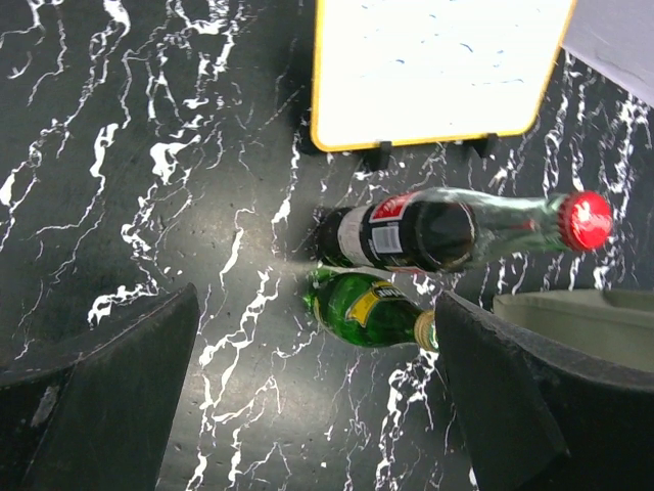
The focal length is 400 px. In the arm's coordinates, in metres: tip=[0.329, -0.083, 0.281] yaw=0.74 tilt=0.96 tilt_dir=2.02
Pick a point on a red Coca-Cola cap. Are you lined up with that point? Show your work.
Red Coca-Cola cap: at (585, 212)
Where the gripper would land if lowered vertically: (221, 275)
Error right in the image ≈ 0.117 m
Error up in the image ≈ 0.035 m
Image right, in the arm's axes = (cos(yaw), sin(yaw)) = (cos(0.74), sin(0.74)) = (0.738, 0.674)
Image up, in the arm's axes = (-sin(yaw), cos(yaw)) = (-0.674, 0.738)
Move = error right × image right + error up × image up = 0.117 × (0.738, 0.674) + 0.035 × (-0.674, 0.738) = (0.063, 0.105) m
Target = tip + move = (0.329, -0.083) + (0.063, 0.105) = (0.392, 0.022) m
Length of the move = √(0.063² + 0.105²) = 0.122 m
Lined up (within 0.02 m)? 0.122 ≥ 0.02, so no
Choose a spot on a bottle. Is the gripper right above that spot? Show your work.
Bottle: at (436, 229)
Where the gripper would land if lowered vertically: (221, 275)
Error right in the image ≈ 0.105 m
Error up in the image ≈ 0.034 m
Image right, in the arm's axes = (cos(yaw), sin(yaw)) = (cos(0.74), sin(0.74)) = (0.738, 0.674)
Image up, in the arm's axes = (-sin(yaw), cos(yaw)) = (-0.674, 0.738)
Move = error right × image right + error up × image up = 0.105 × (0.738, 0.674) + 0.034 × (-0.674, 0.738) = (0.055, 0.096) m
Target = tip + move = (0.329, -0.083) + (0.055, 0.096) = (0.384, 0.013) m
Length of the move = √(0.055² + 0.096²) = 0.111 m
Lined up (within 0.02 m)? 0.111 ≥ 0.02, so no
